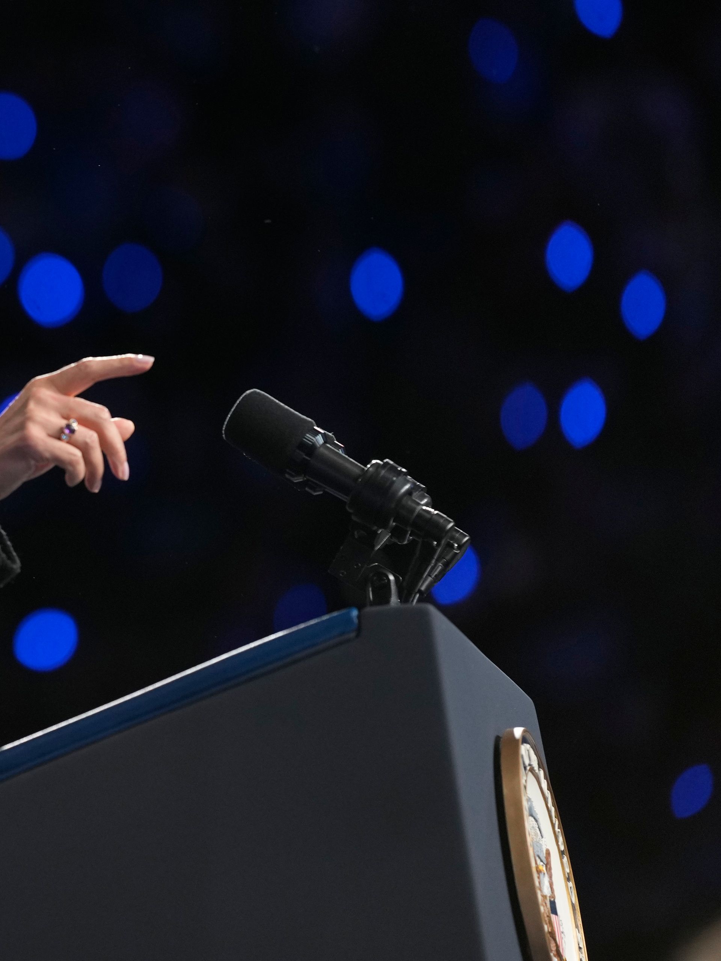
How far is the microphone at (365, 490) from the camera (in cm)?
842.7
